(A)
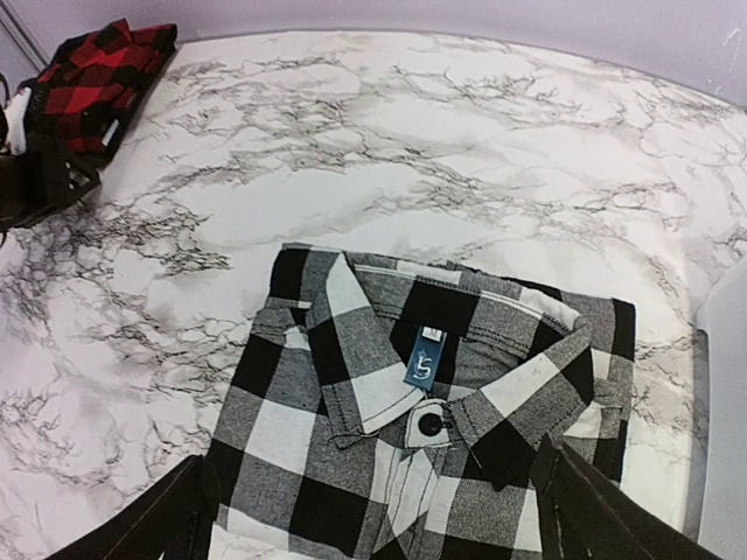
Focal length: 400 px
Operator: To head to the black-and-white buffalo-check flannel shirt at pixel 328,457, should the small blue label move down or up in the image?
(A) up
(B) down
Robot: B
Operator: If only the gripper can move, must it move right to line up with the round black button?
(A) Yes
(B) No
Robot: A
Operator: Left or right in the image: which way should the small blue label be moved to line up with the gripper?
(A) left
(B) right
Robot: A
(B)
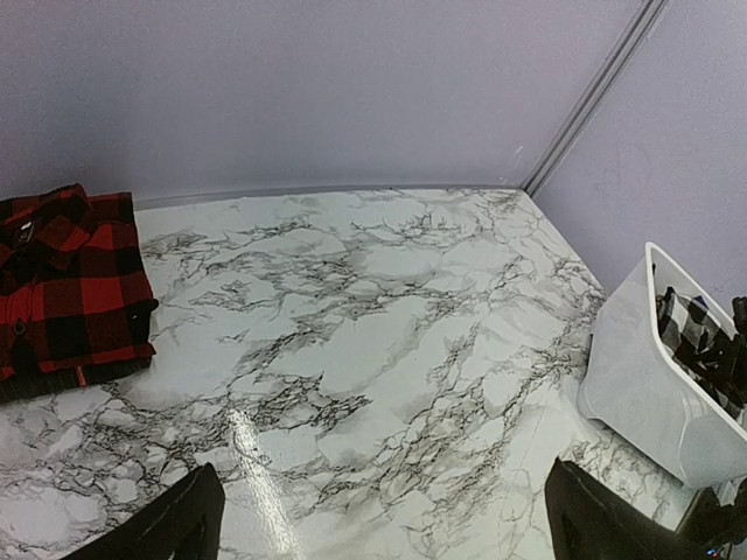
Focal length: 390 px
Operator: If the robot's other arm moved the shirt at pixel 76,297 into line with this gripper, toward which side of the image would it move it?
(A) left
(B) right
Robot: B
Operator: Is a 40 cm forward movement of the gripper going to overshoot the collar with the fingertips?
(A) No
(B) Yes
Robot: B
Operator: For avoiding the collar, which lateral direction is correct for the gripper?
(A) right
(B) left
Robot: A
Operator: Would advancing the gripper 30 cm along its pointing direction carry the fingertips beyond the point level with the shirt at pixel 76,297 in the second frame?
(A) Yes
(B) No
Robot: A
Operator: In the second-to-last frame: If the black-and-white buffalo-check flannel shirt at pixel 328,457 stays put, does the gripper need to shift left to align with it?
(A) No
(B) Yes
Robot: B
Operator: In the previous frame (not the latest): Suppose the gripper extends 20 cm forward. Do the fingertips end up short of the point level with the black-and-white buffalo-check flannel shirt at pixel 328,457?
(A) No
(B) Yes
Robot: A
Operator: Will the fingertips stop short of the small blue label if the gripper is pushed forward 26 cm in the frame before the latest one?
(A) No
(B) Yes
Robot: A
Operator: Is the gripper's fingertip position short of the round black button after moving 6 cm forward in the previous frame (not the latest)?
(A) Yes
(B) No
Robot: A
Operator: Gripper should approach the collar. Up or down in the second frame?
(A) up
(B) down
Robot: A
